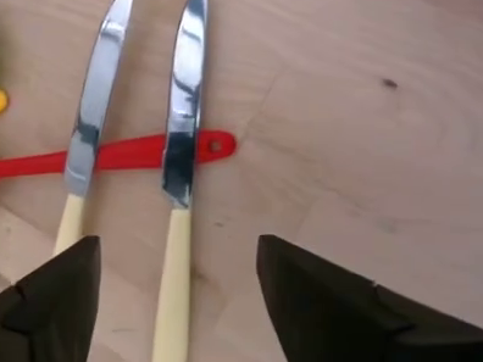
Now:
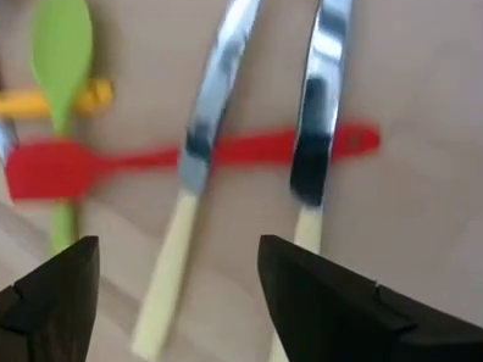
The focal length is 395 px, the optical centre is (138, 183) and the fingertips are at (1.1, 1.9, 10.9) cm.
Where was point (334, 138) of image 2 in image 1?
[198, 143]
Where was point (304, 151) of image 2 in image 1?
[173, 156]
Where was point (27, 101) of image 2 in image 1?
out of view
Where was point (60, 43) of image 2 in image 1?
out of view
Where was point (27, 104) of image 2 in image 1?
out of view
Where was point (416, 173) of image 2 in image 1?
[264, 174]
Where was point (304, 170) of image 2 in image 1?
[174, 173]
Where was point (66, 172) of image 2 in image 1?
out of view
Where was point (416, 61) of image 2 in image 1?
[260, 75]
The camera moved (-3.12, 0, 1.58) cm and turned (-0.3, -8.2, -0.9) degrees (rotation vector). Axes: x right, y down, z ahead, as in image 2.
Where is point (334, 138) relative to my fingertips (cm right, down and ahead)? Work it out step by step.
Match in image 1: (198, 143)
Lens distortion: small
Without the rotation = (198, 143) rotated by (0.3, 8.2, 0.9) degrees = (258, 141)
Shift in x = 258 - 334 = -76 px
Pixels from centre = 258 - 138 = 120 px
Depth = (focal length × move right - pixels from centre × move ahead) / shift = (395 × (-3.12) - 120 × 1.58) / (-76) = (-1232.4 - 189.6) / (-76) = -1422 / (-76) = 18.7 cm
Right of the camera = (x - centre x) × depth / focal length = (334 - 138) × 18.7 / 395 = 9.3 cm
Down from the camera = (y - centre y) × depth / focal length = (138 - 183) × 18.7 / 395 = -2.1 cm
From the fingertips = (right, down, depth) - fingertips = (9.3, -2.1, 18.7) - (1.1, 1.9, 10.9) = (8.2, -4.0, 7.8) cm
Is that point where the fingertips would close? no
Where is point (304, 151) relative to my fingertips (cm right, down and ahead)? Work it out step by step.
Match in image 1: (173, 156)
Lens distortion: small
Without the rotation = (173, 156) rotated by (0.3, 8.2, 0.9) degrees = (232, 154)
Shift in x = 232 - 304 = -72 px
Pixels from centre = 232 - 138 = 94 px
Depth = (focal length × move right - pixels from centre × move ahead) / shift = (395 × (-3.12) - 94 × 1.58) / (-72) = (-1232.4 - 148.52) / (-72) = -1380.92 / (-72) = 19.2 cm
Right of the camera = (x - centre x) × depth / focal length = (304 - 138) × 19.2 / 395 = 8.1 cm
Down from the camera = (y - centre y) × depth / focal length = (151 - 183) × 19.2 / 395 = -1.6 cm
From the fingertips = (right, down, depth) - fingertips = (8.1, -1.6, 19.2) - (1.1, 1.9, 10.9) = (7.0, -3.5, 8.3) cm
Is that point where the fingertips would close? no
